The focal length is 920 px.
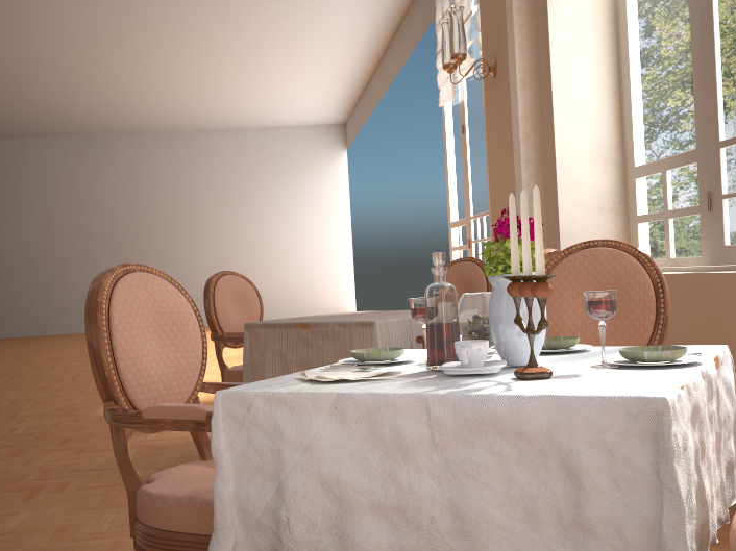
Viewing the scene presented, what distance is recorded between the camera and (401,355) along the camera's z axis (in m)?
2.04

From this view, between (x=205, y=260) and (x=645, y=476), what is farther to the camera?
(x=205, y=260)

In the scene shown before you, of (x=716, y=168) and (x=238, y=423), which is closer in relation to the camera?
(x=238, y=423)

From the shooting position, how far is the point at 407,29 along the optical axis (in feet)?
36.9

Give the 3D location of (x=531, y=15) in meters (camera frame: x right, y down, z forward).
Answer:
(0.84, -1.34, 4.80)

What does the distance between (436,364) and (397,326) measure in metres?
2.14

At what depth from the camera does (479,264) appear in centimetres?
498

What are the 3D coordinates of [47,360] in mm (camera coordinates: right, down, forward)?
(-4075, 1087, 11610)

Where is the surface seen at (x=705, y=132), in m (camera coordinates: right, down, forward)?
(1.37, -0.58, 3.83)

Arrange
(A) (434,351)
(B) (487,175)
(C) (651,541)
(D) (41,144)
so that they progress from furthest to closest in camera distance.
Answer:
(D) (41,144), (B) (487,175), (A) (434,351), (C) (651,541)

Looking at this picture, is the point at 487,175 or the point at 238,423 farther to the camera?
the point at 487,175

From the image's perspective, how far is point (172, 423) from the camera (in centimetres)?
188

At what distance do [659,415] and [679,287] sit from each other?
2658 mm

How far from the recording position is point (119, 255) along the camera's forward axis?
18621mm

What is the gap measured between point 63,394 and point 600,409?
23.3ft

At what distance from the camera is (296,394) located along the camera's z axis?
1560 mm

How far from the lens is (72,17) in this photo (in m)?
10.5

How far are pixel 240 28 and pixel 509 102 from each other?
24.1 ft

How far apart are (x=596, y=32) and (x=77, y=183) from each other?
1556 cm

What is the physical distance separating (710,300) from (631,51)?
1542mm

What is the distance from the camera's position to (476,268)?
4.97 meters

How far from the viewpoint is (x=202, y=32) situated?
11.6 m

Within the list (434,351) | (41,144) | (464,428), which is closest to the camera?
(464,428)
